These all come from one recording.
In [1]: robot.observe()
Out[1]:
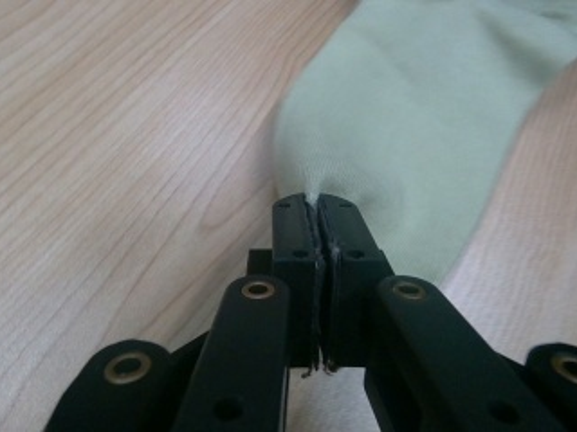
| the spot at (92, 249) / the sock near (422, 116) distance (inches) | 4.7 |
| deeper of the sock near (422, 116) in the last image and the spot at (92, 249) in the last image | sock near (422, 116) in the last image |
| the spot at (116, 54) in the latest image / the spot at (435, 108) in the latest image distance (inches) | 4.8 |
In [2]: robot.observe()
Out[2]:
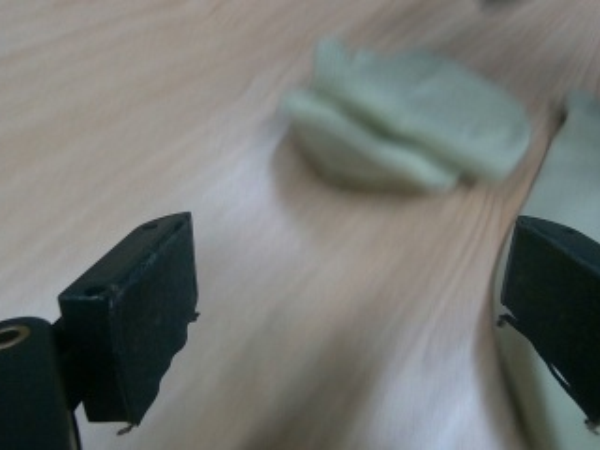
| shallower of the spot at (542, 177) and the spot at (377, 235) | spot at (377, 235) |
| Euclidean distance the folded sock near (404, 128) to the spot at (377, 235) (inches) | 2.0 |
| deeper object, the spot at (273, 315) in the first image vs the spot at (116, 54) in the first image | spot at (116, 54) in the first image |
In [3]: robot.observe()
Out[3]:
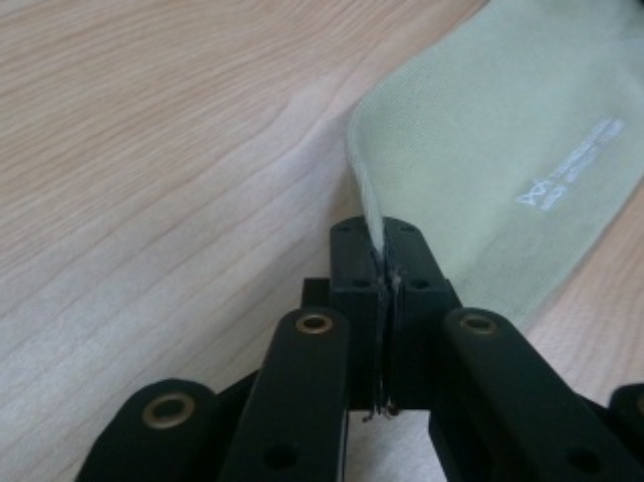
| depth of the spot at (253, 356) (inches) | 4.1 |
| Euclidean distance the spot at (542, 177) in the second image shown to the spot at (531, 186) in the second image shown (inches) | 0.3 |
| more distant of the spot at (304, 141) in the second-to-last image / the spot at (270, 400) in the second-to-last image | spot at (304, 141) in the second-to-last image |
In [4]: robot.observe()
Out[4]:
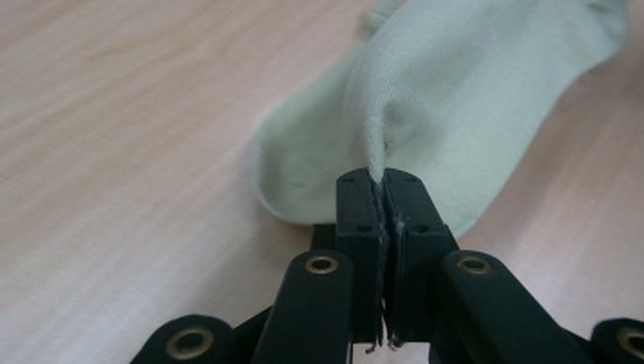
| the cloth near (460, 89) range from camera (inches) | 5.2 |
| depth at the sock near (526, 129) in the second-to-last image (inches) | 5.1 |
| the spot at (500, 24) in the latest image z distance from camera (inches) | 5.6 |
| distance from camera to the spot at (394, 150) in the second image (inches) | 6.7 |
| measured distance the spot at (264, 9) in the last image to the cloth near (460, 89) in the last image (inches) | 6.7 |
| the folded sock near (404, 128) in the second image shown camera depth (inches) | 6.9 |
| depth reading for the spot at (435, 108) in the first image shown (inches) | 5.8 |
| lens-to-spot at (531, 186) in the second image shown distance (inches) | 7.0 |
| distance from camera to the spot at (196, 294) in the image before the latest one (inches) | 4.2 |
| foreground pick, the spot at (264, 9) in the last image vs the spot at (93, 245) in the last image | spot at (93, 245) in the last image |
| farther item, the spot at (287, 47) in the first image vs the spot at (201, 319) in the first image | spot at (287, 47) in the first image |
